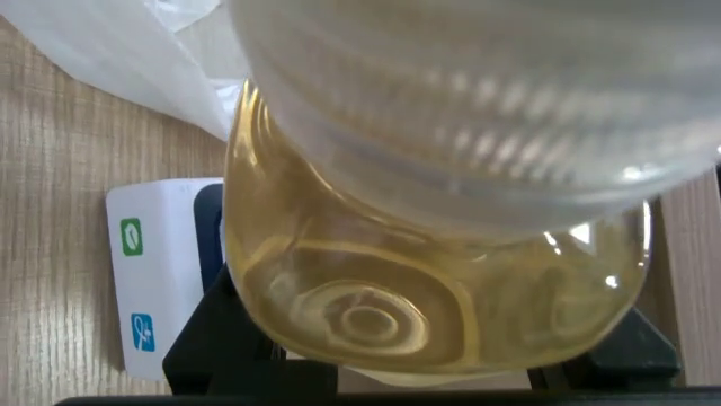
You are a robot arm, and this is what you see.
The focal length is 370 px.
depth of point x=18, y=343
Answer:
Maybe 15.3 centimetres.
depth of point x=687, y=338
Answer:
Maybe 21.3 centimetres.
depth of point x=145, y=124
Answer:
Maybe 20.3 centimetres.
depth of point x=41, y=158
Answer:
Maybe 16.5 centimetres.
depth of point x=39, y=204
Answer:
Maybe 16.3 centimetres.
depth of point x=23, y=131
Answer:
Maybe 16.1 centimetres.
